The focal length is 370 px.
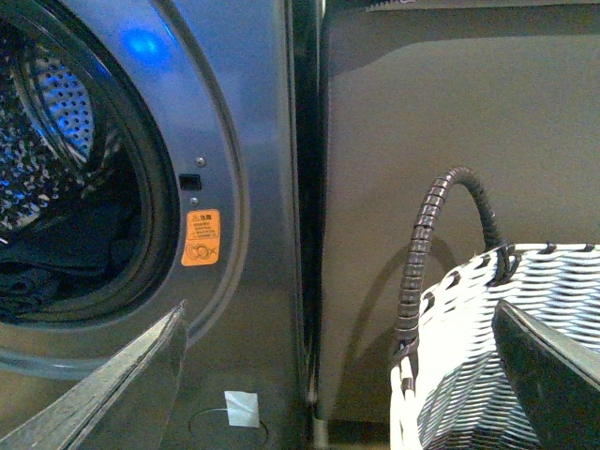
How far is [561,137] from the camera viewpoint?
0.292 m

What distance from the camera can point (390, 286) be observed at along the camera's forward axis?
38.3 centimetres

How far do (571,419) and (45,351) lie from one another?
0.535 metres

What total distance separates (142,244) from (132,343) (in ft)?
0.991

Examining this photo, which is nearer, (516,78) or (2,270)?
(516,78)

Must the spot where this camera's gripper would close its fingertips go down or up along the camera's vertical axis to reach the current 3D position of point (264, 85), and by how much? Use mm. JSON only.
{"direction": "up", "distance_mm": 126}

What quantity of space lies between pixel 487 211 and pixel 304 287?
19.6 centimetres

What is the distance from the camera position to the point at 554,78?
272 millimetres

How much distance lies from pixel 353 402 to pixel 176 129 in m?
0.398

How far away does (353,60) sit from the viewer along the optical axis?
280 millimetres

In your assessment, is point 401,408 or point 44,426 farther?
point 401,408

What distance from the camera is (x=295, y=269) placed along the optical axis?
13.96 inches

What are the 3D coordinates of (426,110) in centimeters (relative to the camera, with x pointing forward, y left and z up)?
(29.1, -9.8, 9.3)

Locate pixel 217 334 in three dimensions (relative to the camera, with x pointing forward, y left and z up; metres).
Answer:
(0.399, 0.088, -0.112)

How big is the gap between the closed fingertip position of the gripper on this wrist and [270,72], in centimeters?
21.3

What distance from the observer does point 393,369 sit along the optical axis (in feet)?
0.659

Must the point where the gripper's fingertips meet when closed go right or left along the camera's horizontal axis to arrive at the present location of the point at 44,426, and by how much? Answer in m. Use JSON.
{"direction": "left", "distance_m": 0.050}

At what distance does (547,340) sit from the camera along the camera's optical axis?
0.262ft

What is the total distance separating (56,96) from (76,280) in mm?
496

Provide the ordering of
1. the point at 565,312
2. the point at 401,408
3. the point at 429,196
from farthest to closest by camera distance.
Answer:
the point at 565,312 > the point at 429,196 > the point at 401,408

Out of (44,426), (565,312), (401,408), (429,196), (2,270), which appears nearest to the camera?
(44,426)

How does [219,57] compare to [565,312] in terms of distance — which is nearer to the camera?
[219,57]

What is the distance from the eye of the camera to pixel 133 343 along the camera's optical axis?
0.082 meters

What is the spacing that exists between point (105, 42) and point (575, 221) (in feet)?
1.350

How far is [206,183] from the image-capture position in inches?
12.44

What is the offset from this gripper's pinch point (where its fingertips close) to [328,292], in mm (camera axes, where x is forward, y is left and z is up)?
(299, -22, -45)

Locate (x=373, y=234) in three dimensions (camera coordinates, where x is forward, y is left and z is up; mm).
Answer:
(355, -70, -5)
